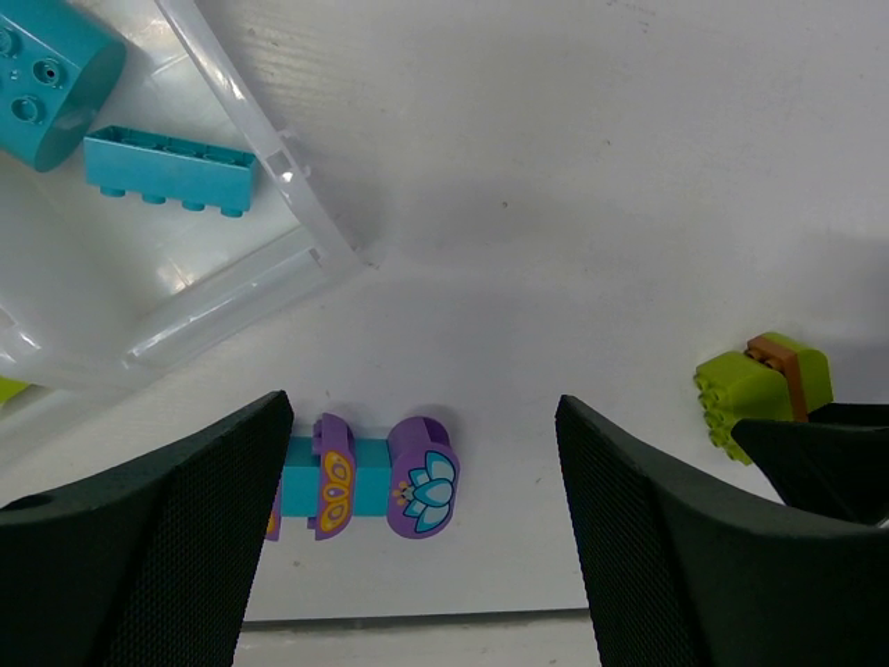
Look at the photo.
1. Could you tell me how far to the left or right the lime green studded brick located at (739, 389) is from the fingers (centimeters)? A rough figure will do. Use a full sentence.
The left/right gap between the gripper fingers and the lime green studded brick located at (739, 389) measures 18 centimeters to the right.
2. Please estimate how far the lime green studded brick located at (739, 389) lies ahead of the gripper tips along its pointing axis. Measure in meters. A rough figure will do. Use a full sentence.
The remaining forward travel before the fingers are even with the lime green studded brick located at (739, 389) is 0.10 meters.
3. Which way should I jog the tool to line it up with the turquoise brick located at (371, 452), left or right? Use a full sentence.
Compared with the jaws, the turquoise brick located at (371, 452) is off to the left.
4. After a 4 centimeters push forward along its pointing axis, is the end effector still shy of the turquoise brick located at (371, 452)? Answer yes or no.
yes
